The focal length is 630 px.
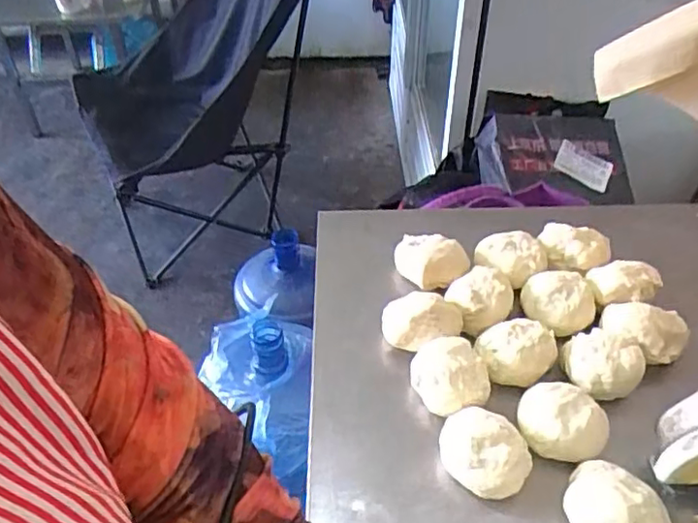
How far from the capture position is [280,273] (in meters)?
1.27

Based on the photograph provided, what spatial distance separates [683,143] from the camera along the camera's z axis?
50.27 inches

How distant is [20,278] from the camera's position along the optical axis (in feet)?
0.76

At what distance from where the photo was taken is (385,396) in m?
0.59

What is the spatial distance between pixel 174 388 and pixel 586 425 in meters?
0.35

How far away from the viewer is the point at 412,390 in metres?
0.59

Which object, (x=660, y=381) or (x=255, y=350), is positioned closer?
(x=660, y=381)

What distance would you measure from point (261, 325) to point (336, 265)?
42.6 centimetres

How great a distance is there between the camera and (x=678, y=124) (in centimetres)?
123.0

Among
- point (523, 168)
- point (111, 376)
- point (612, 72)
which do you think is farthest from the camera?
point (523, 168)

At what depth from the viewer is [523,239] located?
2.224 ft

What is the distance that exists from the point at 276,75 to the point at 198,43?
810 mm

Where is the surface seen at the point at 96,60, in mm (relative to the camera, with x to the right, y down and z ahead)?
(-822, -655, 2011)

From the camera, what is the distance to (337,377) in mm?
599

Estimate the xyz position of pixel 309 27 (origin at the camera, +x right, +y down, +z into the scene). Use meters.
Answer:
(-0.143, -0.848, 2.278)

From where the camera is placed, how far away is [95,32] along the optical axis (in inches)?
77.37

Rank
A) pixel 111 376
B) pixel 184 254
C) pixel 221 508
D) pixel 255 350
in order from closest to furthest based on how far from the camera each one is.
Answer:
pixel 111 376
pixel 221 508
pixel 255 350
pixel 184 254

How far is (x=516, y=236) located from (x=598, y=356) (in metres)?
0.16

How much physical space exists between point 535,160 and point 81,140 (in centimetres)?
158.7

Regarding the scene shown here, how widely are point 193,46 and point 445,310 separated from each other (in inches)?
56.81

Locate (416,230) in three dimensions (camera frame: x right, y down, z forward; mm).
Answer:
(76, -35, 719)

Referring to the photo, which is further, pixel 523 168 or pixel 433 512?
pixel 523 168

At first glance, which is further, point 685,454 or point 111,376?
point 685,454
